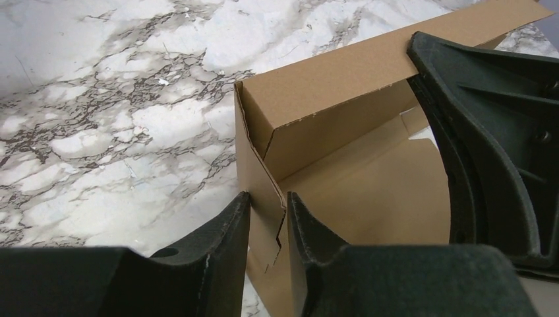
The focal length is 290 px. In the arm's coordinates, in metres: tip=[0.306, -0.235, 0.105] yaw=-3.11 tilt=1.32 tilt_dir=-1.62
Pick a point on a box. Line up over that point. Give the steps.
Box: pixel (364, 181)
Going straight down, the gripper lands at: (239, 231)
Gap right in the picture ≈ 0.119 m
Gap up in the picture ≈ 0.053 m
Picture right, in the arm's axes = (cos(yaw), sin(yaw)) = (cos(-3.11), sin(-3.11)) = (-1.000, -0.032)
Picture up, in the arm's axes = (-sin(yaw), cos(yaw)) = (0.032, -1.000)
Move = gap right · picture right + gap up · picture up = 0.119 · (-1.000, -0.032) + 0.053 · (0.032, -1.000) = (-0.117, -0.057) m
Goal = tip + move = (0.306, -0.235) + (-0.117, -0.057) = (0.189, -0.292) m
Length of the move = √((-0.117)² + (-0.057)²) = 0.130 m
Lined up already (within 0.02 m)? 0.130 ≥ 0.02, so no
